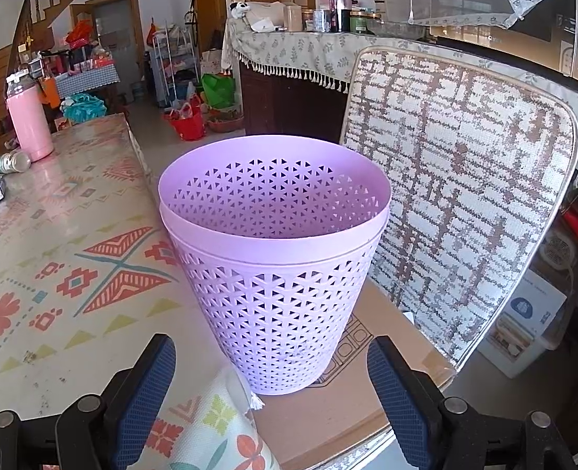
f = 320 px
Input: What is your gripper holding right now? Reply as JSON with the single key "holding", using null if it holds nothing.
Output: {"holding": null}
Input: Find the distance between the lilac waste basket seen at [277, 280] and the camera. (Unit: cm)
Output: The lilac waste basket seen at [277, 280] sits about 22 centimetres away.
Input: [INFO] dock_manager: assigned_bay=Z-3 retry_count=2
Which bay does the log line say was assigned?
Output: The assigned bay is Z-3.
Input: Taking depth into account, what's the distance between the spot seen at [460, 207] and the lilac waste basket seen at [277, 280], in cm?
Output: Just about 34 centimetres.
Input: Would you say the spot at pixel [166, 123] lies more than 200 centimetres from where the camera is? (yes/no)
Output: yes
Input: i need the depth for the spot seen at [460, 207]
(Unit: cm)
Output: That's 42 centimetres.
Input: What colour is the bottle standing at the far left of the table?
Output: The bottle is pink.
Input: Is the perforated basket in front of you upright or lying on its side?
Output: The basket is upright.
